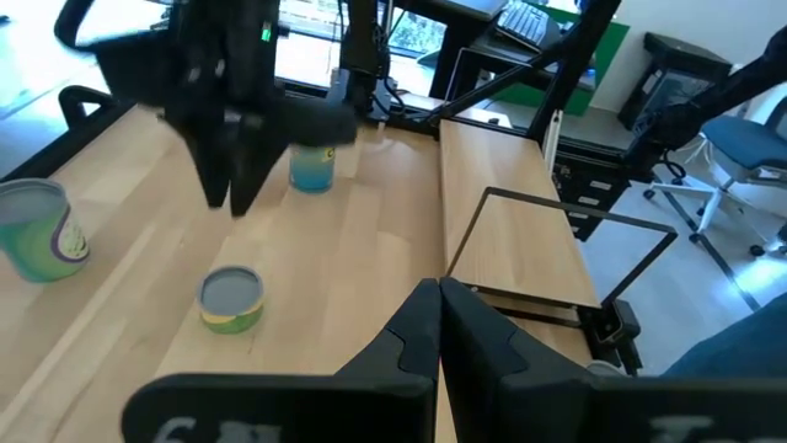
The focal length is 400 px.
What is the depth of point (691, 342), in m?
1.791
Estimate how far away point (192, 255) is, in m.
0.469
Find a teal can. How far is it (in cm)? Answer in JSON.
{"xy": [44, 247], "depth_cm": 38.2}
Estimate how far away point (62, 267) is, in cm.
40.5
